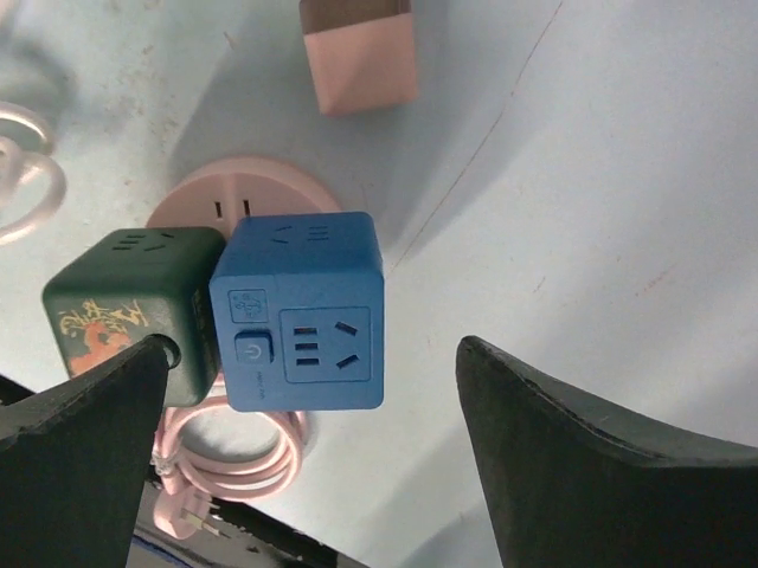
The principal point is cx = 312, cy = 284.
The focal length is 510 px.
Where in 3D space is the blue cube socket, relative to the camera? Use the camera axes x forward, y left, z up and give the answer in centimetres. (16.9, 0.4, 0.1)
